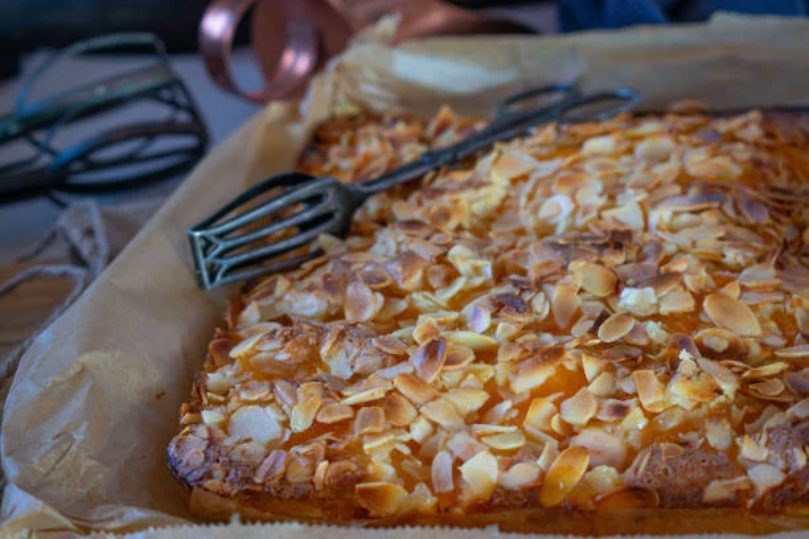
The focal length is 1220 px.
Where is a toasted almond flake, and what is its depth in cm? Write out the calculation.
Location: (563, 476)
Edges: (543, 506), (583, 448)
Span in the image = √((583 − 543)² + (506 − 448)²) = 70 px
Real span ≈ 2.2 cm
Distance = focal length × real span / span in the image = 1220 × 2.2 / 70 = 38.3 cm
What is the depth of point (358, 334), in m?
0.421
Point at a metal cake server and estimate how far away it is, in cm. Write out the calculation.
Location: (339, 200)
Edges: (196, 259), (624, 89)
Span in the image = √((624 − 196)² + (259 − 89)²) = 461 px
Real span ≈ 18.5 cm
Distance = focal length × real span / span in the image = 1220 × 18.5 / 461 = 49.0 cm
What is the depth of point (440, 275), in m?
0.446
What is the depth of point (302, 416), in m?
0.394
